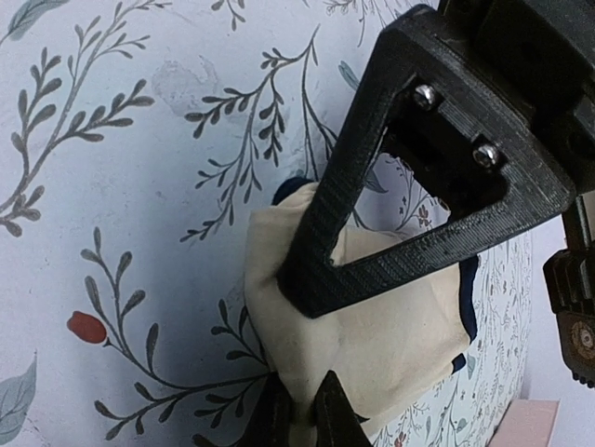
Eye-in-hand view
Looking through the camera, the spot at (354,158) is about 79 mm away.
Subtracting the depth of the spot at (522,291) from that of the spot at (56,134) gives -322 mm.
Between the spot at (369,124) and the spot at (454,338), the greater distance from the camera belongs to the spot at (454,338).
